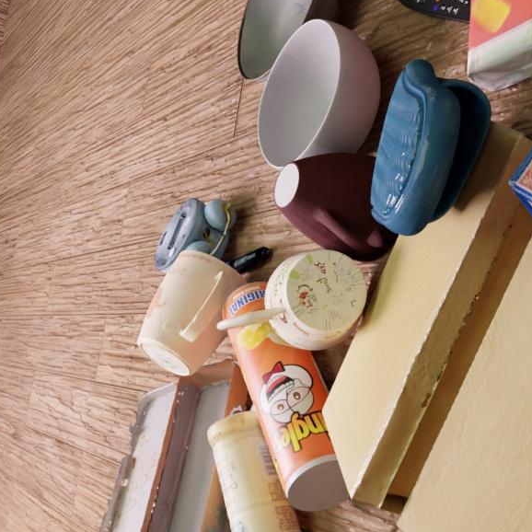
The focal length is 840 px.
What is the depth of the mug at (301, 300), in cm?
64.4
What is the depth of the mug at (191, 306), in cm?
82.1
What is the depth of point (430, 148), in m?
0.480
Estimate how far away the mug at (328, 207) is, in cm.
67.2
